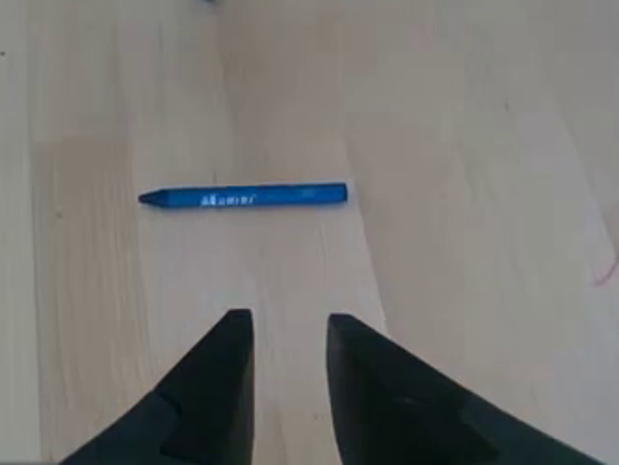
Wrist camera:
Depth-wise, along the approach, the slim blue stick lies in front of the fingers by 14.6 centimeters.
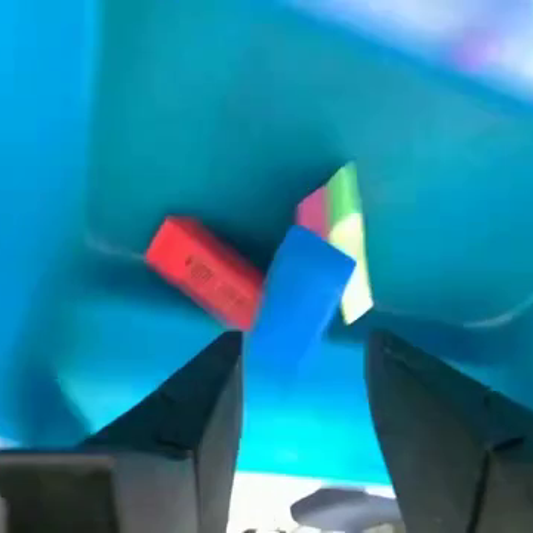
Depth-wise, along the approach, the yellow-green eraser at pixel column 344, row 236 lies in front of the fingers by 2.8 centimeters.
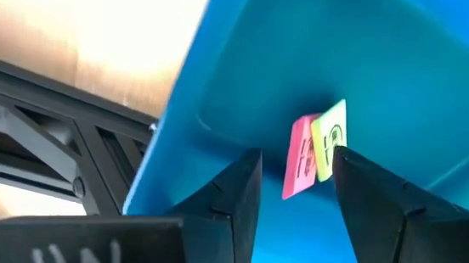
Depth-wise, along the approach, the teal bin at pixel column 402, row 68 lies in front of the fingers by 4.5 centimeters.
